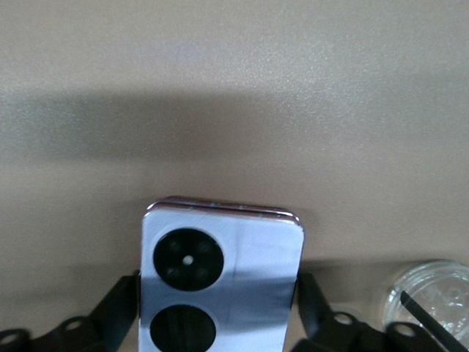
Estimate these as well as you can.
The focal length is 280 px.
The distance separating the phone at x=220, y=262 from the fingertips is 3.7 cm.
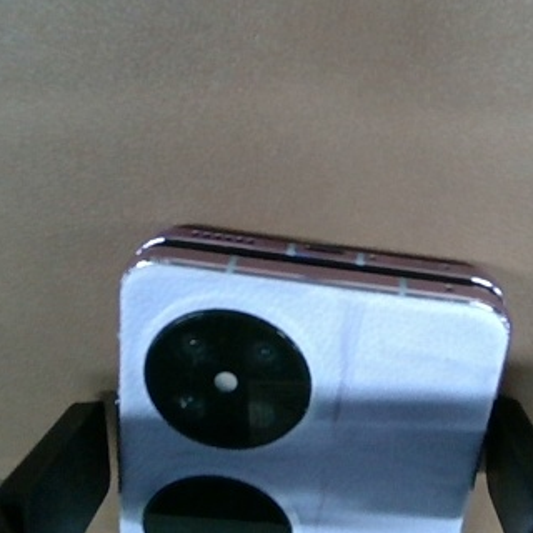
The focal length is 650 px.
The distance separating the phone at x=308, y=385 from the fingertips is 4.1 cm.
